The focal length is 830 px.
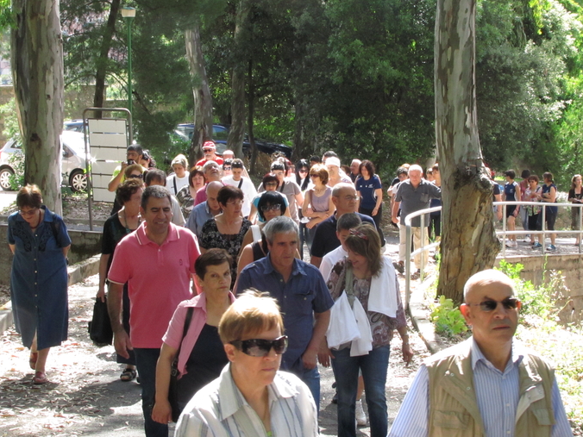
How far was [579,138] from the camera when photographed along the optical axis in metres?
33.0

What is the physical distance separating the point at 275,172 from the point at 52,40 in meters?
4.69

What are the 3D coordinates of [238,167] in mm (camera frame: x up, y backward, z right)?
(702, -11379, -731)

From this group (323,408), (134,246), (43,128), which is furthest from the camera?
(43,128)

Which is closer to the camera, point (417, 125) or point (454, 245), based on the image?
point (454, 245)

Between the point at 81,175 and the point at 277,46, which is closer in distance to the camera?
the point at 81,175

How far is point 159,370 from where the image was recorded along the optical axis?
455 centimetres

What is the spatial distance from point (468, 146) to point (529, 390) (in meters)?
7.15

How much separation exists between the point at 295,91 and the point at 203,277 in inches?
900

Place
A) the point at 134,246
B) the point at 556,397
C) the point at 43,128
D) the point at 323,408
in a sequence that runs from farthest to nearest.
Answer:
the point at 43,128 > the point at 323,408 > the point at 134,246 > the point at 556,397

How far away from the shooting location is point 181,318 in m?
4.57

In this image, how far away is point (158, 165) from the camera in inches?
1045

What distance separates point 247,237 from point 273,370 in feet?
13.1

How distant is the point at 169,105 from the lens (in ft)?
91.2

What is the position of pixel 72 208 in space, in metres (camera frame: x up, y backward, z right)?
(0.27, -21.16, -5.62)

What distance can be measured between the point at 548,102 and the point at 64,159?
17536 mm

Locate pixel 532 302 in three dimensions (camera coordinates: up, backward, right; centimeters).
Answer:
(-113, -1119, 325)

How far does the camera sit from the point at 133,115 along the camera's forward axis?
2441cm

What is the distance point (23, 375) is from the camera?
8.09 m

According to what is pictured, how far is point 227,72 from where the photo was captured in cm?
3339

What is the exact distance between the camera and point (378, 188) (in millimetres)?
14141

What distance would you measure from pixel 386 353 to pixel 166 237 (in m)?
1.74

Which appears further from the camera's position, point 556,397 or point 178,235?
point 178,235
